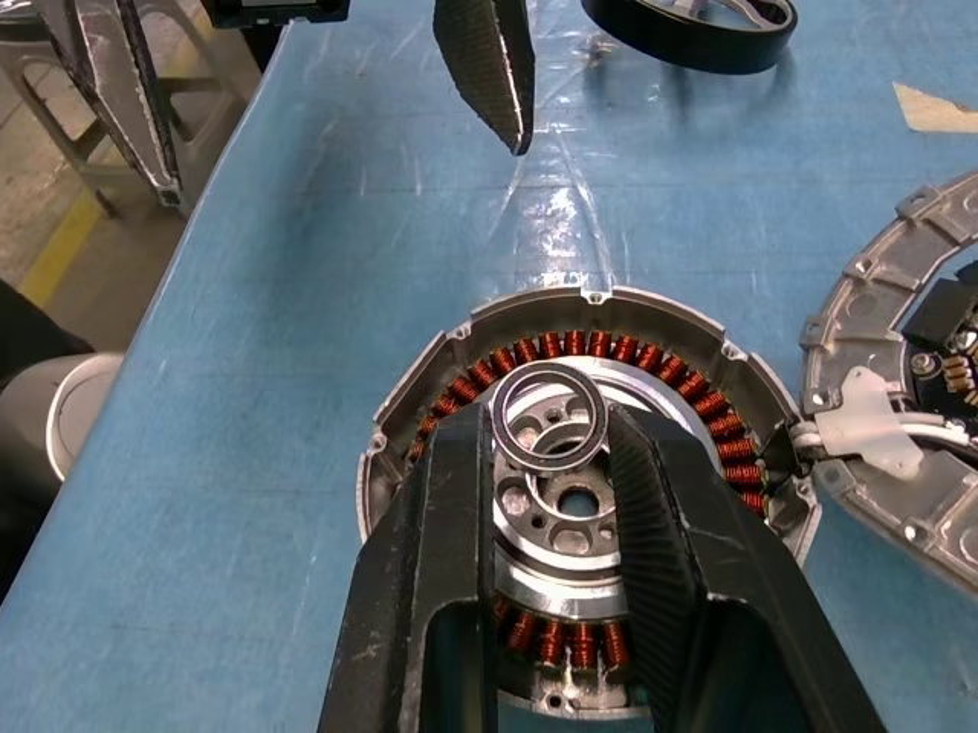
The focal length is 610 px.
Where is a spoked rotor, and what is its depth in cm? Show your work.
Position in the image: (688, 23)
Edges: (613, 37), (789, 37)
Size in pixels = 789 - 613 = 176 px
Physical size ≈ 6.6 cm
Depth = focal length × physical size / size in pixels = 610 × 6.6 / 176 = 22.9 cm
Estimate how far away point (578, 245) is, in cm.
20.5
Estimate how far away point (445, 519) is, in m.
0.07
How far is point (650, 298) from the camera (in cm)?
14.4
